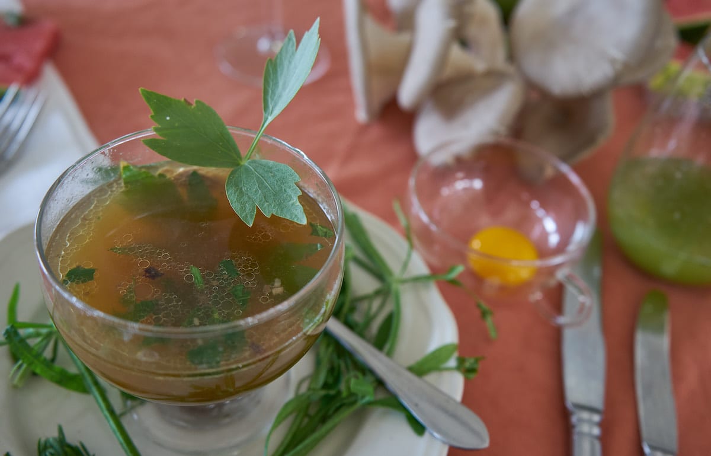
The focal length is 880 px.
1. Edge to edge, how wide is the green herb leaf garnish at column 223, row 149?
~5.8 centimetres
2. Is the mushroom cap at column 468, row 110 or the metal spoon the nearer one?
the metal spoon
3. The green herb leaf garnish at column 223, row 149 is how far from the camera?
~29.3 centimetres
